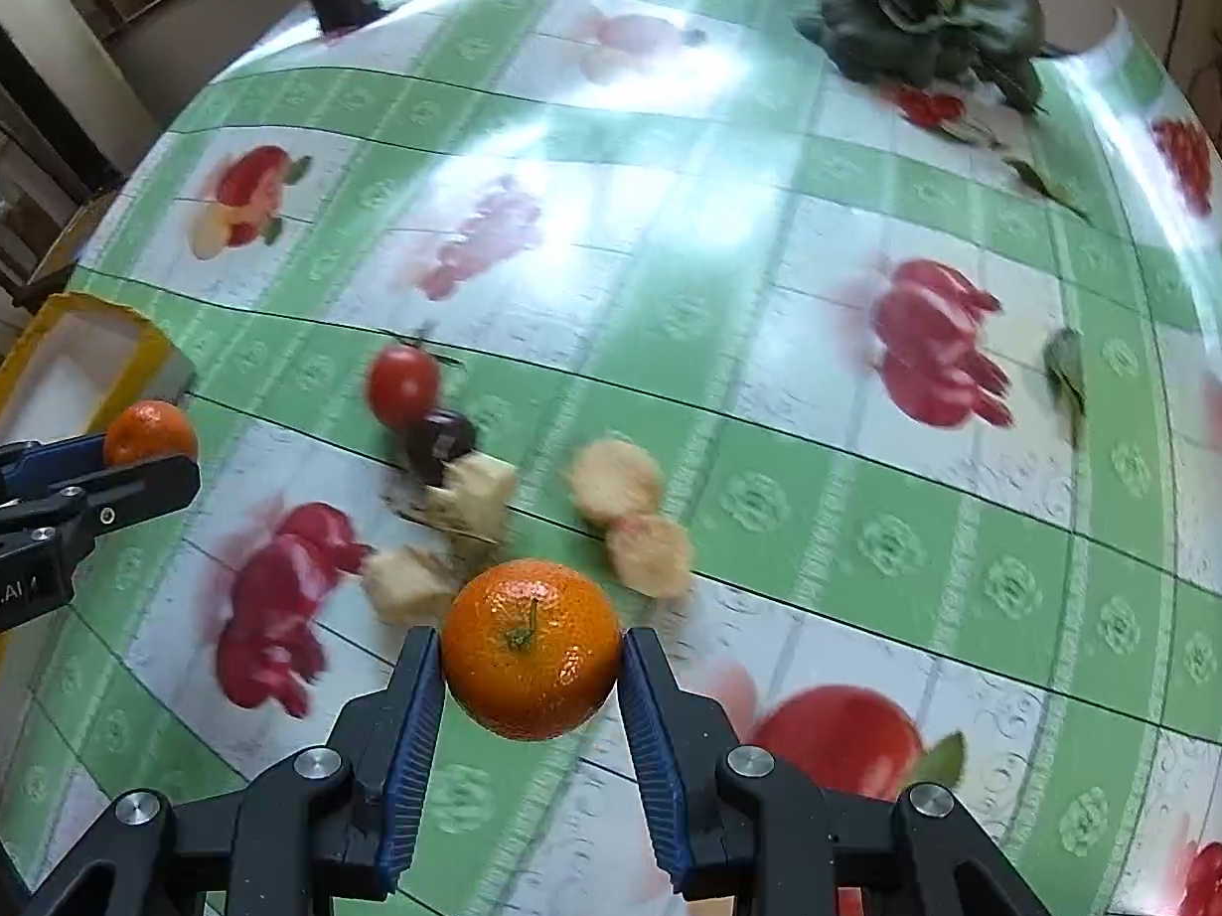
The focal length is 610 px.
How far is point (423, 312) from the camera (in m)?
0.28
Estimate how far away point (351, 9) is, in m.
0.38
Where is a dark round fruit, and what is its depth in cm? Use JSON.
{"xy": [440, 437], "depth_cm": 21.4}
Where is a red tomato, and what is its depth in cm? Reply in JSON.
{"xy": [401, 383], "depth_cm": 22.8}
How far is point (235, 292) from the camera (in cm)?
33.2
